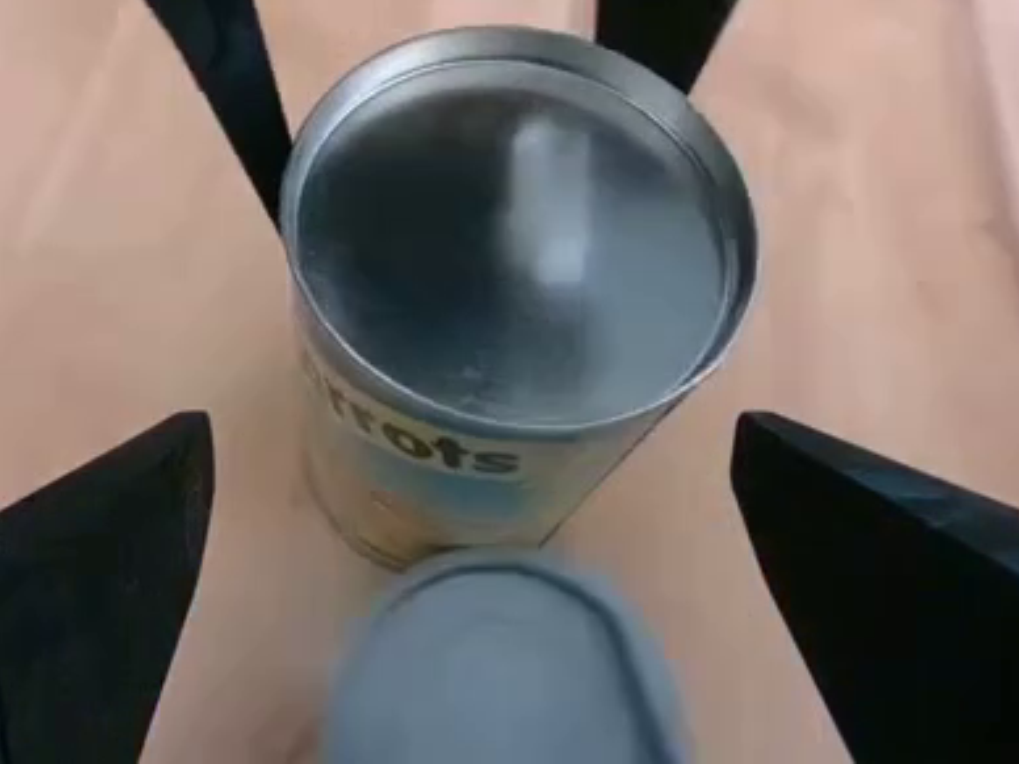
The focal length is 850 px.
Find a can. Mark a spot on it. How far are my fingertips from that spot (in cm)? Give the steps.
Where the fingertips would meet: at (489, 442), depth ~ 10.9 cm
Can: at (521, 224), depth ~ 11.7 cm
Ahead = object depth - fingertip depth = 11.7 - 10.9 = 0.8 cm
Right of the fingertips ~ 0.5 cm
Down from the fingertips ~ -2.8 cm
Distance = sqrt(ahead**2 + right**2 + down**2) = sqrt(0.8**2 + 0.5**2 + (-2.8)**2) = 3.0 cm
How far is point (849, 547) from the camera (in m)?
0.084
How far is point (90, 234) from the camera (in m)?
0.223
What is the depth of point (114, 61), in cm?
25.2
